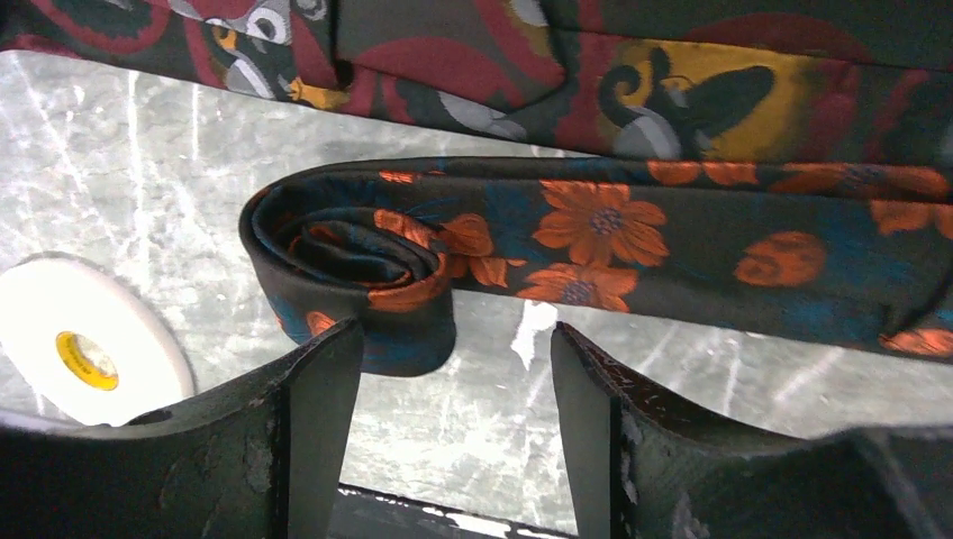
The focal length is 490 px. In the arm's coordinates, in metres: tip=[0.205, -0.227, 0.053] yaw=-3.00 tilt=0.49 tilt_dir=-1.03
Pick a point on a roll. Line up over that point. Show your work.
Roll: at (90, 348)
Spot straight below the gripper: (481, 275)
Error right in the image: about -0.232 m
Error up in the image: about -0.079 m
Image right, in the arm's axes = (cos(yaw), sin(yaw)) = (cos(-3.00), sin(-3.00)) = (-0.990, -0.141)
Image up, in the arm's axes = (-sin(yaw), cos(yaw)) = (0.141, -0.990)
Move = error right * image right + error up * image up = -0.232 * (-0.990, -0.141) + (-0.079) * (0.141, -0.990) = (0.219, 0.111) m
Target = tip + move = (0.205, -0.227) + (0.219, 0.111) = (0.424, -0.116) m
Distance to move = sqrt(0.219^2 + 0.111^2) = 0.246 m
Lined up before the move (within 0.02 m)? 0.246 >= 0.02, so no
